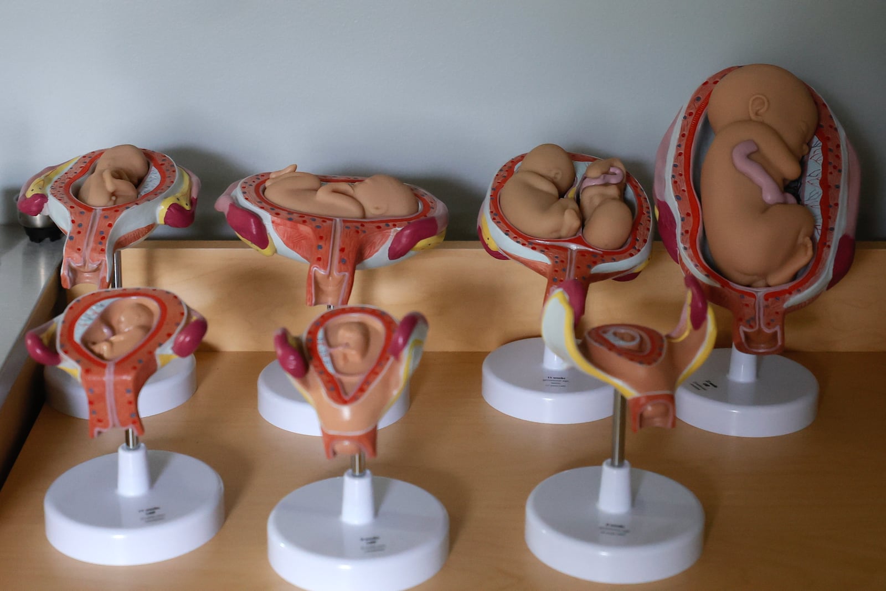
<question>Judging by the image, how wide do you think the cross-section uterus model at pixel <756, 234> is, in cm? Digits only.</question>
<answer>16.5</answer>
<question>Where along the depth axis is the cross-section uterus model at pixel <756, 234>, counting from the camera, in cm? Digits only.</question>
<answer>125.1</answer>
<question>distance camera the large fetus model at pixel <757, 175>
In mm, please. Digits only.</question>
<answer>1268</answer>
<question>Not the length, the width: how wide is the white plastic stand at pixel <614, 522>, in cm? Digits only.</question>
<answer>13.1</answer>
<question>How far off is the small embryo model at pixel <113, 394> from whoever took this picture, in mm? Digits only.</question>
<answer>1062</answer>
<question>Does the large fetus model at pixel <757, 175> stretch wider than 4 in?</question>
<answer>nope</answer>
